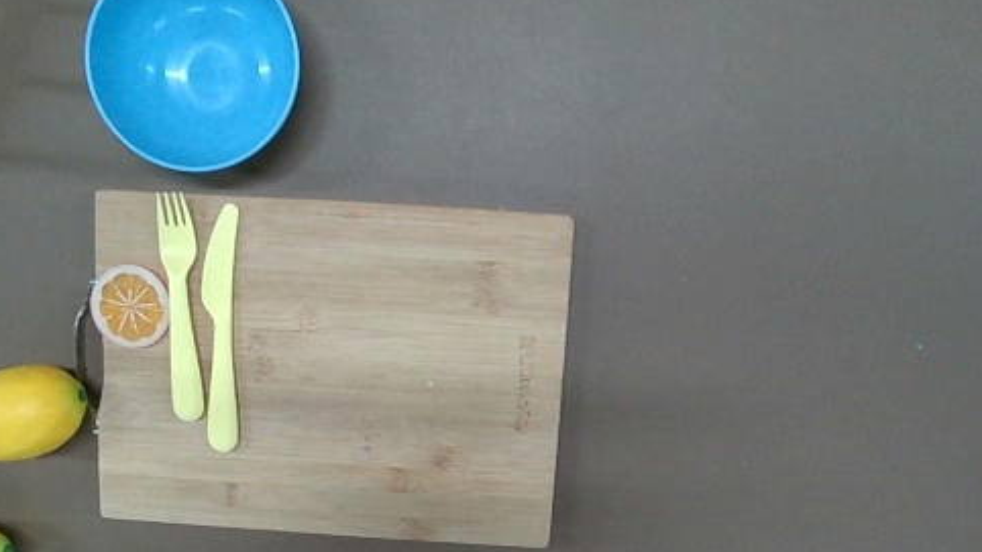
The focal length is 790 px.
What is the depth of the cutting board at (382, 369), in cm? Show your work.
Actual size ≈ 32.2 cm
Edge pixels: (104, 351), (561, 382)
Size in the image = √((561 − 104)² + (382 − 351)²) = 458 px
Distance from the camera = focal length × actual size ÷ size in the image = 790 × 32.2 ÷ 458 = 55.5 cm
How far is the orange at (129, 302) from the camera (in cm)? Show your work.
Actual size ≈ 5.5 cm
Edge pixels: (129, 265), (129, 345)
Size in the image = 345 − 265 = 80 px
Distance from the camera = focal length × actual size ÷ size in the image = 790 × 5.5 ÷ 80 = 54.3 cm
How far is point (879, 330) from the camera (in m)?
0.550
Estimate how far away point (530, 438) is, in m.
0.555
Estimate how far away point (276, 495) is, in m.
0.568
